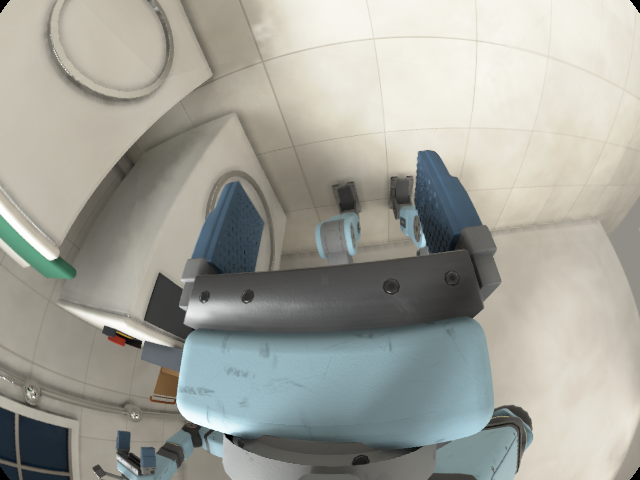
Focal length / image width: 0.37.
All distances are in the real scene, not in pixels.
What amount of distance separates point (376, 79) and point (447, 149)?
494 mm

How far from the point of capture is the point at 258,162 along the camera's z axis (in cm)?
108.3

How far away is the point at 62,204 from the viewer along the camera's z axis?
0.774ft

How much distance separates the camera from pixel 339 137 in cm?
98.1

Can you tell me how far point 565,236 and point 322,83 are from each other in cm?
215.9

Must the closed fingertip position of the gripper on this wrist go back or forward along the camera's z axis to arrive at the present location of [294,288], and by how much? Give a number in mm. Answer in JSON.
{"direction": "back", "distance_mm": 60}

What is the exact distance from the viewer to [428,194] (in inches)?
3.92

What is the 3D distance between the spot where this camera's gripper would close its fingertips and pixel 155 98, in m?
0.666

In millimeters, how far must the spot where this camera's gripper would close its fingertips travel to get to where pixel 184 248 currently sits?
570

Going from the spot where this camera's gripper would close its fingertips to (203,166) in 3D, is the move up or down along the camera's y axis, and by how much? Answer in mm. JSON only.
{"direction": "up", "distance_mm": 205}

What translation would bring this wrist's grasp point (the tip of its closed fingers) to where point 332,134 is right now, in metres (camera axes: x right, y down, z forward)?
(0.049, -0.437, 0.842)

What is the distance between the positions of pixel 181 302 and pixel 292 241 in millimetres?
1556

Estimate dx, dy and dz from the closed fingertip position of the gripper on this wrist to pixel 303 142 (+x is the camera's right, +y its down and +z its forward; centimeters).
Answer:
(-8.1, -41.4, 88.0)

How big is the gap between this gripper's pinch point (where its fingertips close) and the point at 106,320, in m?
0.579

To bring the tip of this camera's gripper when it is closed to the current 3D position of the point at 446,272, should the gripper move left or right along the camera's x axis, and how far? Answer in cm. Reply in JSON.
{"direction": "right", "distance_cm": 3.0}

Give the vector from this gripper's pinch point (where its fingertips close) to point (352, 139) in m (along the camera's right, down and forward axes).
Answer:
(0.140, -0.422, 0.858)

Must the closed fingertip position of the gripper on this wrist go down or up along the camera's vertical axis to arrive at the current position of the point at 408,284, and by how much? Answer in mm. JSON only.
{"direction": "down", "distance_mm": 40}

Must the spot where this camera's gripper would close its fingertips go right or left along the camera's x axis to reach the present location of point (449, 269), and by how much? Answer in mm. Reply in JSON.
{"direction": "right", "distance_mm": 31}

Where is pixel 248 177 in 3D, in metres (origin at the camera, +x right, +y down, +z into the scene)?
(-0.300, -0.262, 0.938)

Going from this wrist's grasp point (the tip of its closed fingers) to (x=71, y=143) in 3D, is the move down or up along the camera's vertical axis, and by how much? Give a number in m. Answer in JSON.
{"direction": "up", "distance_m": 0.155}
